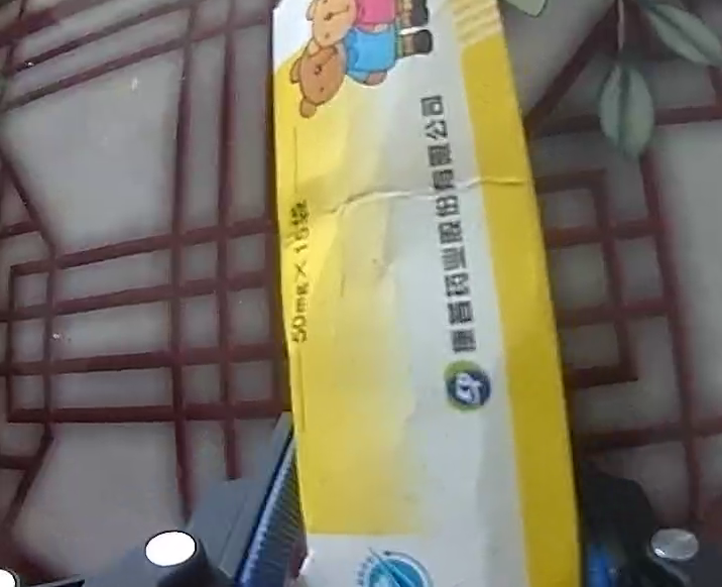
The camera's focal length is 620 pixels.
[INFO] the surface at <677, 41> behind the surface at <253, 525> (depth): 4.8 centimetres
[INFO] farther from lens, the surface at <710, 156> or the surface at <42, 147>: The surface at <42, 147>
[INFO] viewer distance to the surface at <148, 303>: 16.0 centimetres
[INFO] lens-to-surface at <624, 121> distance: 13.5 centimetres
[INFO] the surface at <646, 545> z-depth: 7.4 centimetres
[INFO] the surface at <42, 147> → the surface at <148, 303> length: 7.6 centimetres
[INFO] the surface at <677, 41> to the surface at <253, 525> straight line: 14.6 centimetres
